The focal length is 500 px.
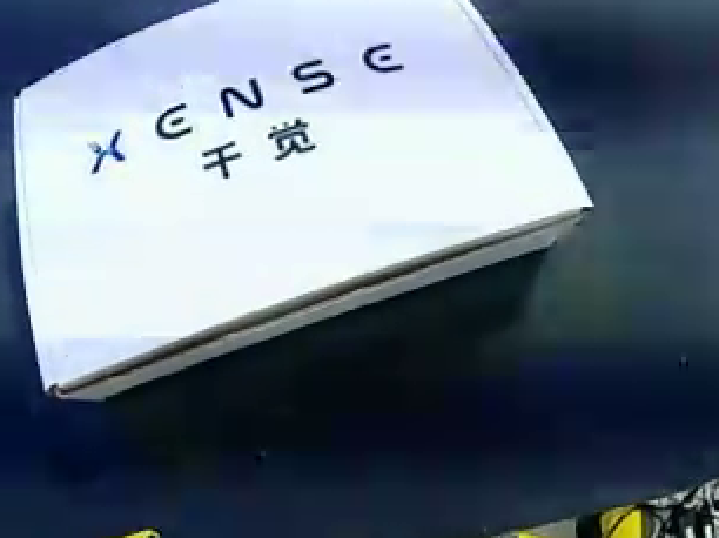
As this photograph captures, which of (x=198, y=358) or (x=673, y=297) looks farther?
(x=673, y=297)

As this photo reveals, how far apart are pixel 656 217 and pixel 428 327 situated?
124mm

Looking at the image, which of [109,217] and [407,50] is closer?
[109,217]

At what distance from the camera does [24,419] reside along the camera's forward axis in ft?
0.569

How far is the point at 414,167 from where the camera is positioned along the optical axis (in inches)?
6.40

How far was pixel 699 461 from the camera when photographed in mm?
173

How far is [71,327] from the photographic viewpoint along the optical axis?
0.476ft

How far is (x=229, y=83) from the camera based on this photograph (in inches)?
6.72

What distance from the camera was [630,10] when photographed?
0.246m

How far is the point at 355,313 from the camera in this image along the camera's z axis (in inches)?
7.43

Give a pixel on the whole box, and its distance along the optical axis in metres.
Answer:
[283, 165], 0.161 metres

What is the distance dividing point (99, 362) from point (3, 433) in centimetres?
8.9

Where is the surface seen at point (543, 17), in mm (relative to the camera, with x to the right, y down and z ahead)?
(101, -143, 237)

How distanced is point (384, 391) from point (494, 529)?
0.070 metres

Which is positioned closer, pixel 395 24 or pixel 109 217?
pixel 109 217

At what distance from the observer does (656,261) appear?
0.646 ft

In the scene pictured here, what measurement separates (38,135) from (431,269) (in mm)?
162

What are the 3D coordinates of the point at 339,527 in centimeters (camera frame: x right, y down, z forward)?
(-0.7, 9.5, 16.5)
